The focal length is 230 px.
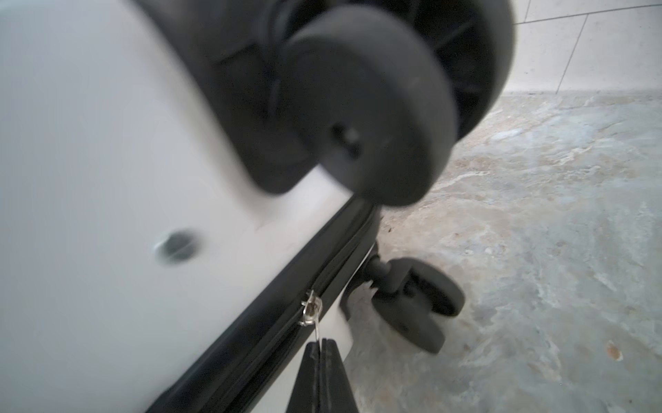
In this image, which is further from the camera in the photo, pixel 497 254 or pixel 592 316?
pixel 497 254

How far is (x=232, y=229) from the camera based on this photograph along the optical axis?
6.2cm

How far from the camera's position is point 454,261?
22.5 centimetres

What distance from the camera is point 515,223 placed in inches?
8.99

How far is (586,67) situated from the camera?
291 millimetres

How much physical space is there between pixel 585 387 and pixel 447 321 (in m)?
0.083

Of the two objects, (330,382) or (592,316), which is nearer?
(330,382)

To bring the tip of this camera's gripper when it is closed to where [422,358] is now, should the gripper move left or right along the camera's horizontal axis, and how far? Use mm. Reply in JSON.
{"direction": "right", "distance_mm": 80}

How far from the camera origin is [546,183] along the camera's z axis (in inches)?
9.57

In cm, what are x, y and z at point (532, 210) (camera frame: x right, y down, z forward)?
(20.8, -0.4, 23.1)

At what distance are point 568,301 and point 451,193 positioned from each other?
0.435 ft

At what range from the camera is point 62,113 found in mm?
45

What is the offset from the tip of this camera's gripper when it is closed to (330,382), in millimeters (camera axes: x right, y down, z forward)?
(1, -5, -28)

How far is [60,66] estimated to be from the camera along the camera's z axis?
0.143 feet

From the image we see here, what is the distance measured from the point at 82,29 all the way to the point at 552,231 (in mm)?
311

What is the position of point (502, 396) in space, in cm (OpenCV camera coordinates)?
(12.4, 11.8, 16.0)

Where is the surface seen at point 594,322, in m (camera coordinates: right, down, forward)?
(0.197, 0.073, 0.168)

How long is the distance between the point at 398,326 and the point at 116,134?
0.190 meters

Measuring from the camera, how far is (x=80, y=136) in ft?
0.151

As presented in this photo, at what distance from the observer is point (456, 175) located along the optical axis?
11.36 inches

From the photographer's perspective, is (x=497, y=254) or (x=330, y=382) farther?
(x=497, y=254)

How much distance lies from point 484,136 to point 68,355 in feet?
1.308

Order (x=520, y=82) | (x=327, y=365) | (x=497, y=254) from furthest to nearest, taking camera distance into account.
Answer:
(x=520, y=82) → (x=497, y=254) → (x=327, y=365)

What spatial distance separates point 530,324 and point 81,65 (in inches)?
10.56

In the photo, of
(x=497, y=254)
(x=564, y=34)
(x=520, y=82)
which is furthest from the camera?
(x=520, y=82)

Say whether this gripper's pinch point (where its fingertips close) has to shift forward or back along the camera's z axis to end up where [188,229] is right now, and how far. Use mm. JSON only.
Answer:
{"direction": "back", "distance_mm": 39}

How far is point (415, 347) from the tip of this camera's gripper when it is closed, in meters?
0.135
